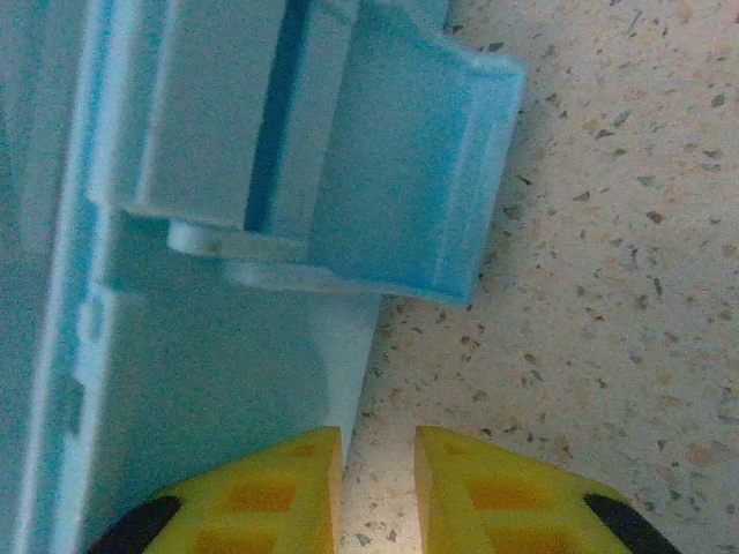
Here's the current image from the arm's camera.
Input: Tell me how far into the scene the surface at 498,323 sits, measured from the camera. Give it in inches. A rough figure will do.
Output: Roughly 4 in
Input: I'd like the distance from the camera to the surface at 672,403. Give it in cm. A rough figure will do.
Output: Roughly 8 cm
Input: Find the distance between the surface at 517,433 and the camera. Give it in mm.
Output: Roughly 100 mm
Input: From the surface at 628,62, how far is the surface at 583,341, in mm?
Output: Roughly 57 mm
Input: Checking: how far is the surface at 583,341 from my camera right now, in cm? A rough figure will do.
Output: Roughly 9 cm
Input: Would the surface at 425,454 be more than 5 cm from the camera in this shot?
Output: Yes
